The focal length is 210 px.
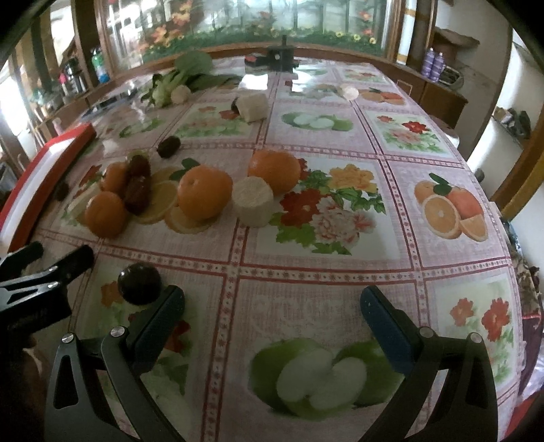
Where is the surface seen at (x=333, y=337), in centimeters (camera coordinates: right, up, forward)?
(3.4, -5.9, 9.8)

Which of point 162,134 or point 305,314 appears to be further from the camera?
point 162,134

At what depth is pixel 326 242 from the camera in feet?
0.43

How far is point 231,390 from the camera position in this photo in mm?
82

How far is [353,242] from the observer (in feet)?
0.43

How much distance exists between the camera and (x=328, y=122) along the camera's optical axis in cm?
21.7

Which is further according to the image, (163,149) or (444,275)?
(163,149)

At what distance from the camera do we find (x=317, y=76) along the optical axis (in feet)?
1.08

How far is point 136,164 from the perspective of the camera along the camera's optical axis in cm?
14.5

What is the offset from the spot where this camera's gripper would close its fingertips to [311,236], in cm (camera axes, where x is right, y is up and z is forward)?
(2.5, 3.0, 0.4)

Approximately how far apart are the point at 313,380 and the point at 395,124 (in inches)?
11.14

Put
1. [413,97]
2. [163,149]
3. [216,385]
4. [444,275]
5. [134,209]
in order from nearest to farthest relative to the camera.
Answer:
[216,385]
[444,275]
[134,209]
[163,149]
[413,97]

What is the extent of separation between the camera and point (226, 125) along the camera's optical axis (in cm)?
21.4

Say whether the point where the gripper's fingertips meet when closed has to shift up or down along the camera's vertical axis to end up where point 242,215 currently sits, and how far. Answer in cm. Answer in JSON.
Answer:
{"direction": "up", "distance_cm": 4.3}

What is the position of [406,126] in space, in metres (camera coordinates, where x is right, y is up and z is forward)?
(0.179, 0.131, 0.209)

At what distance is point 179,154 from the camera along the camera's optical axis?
18.6 cm

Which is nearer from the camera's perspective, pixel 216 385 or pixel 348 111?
pixel 216 385

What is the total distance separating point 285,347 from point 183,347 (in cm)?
5.6

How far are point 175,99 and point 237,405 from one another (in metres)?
0.36

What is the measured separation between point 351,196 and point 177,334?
0.15 m

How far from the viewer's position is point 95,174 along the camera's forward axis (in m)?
0.18

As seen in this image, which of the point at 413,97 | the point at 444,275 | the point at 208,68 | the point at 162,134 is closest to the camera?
the point at 444,275

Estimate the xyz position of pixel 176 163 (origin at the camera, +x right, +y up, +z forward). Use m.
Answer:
(-0.089, 0.061, 0.179)

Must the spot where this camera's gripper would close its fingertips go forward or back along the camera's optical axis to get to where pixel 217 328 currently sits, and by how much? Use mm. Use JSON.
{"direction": "back", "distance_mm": 27}

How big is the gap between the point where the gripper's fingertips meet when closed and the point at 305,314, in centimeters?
3.1

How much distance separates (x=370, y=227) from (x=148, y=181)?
178mm

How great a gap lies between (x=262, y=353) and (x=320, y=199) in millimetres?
111
